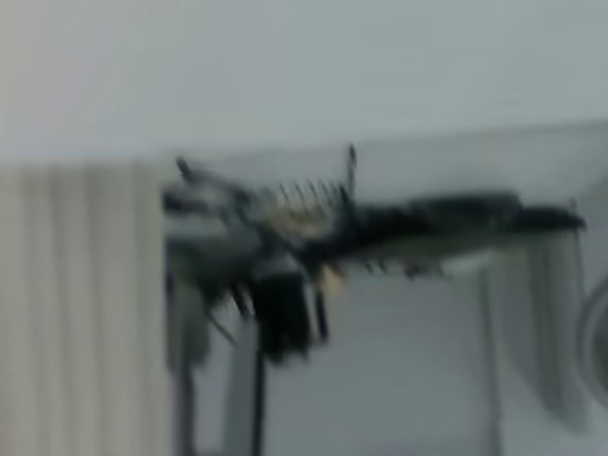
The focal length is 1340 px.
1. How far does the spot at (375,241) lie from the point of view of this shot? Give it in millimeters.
About 1859 mm.
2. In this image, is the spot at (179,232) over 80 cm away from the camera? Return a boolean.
true
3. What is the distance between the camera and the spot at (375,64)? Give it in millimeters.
Depth: 556 mm.
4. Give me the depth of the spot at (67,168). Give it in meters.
Roughly 0.789 m from the viewpoint.
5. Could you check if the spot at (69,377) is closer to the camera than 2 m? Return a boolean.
true
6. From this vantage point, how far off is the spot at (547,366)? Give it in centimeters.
It's about 349.0 cm away.
